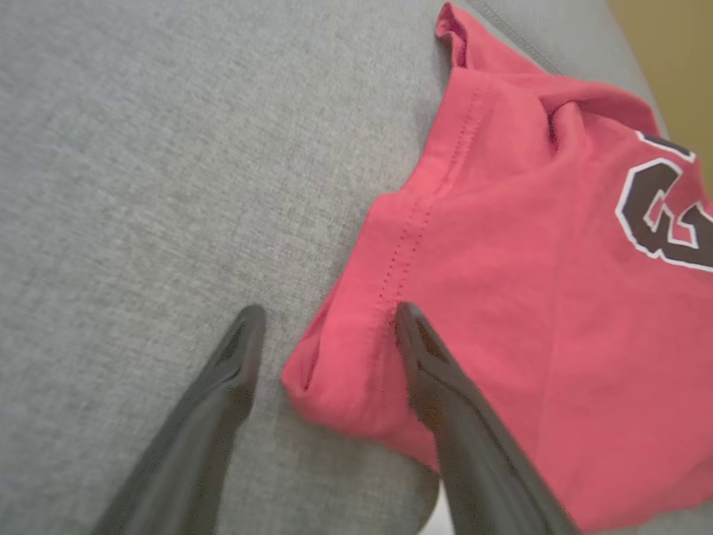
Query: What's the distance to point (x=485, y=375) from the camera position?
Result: 10 cm, roughly.
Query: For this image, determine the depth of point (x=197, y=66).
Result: I'd say 11 cm.
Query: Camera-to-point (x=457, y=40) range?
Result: About 19 cm from the camera.
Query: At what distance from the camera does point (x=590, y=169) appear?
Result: About 17 cm from the camera.
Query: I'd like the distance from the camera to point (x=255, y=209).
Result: It's about 11 cm away.
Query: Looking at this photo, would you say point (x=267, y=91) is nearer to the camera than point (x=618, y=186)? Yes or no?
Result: Yes
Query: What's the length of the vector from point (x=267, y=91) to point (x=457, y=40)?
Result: I get 12 cm.
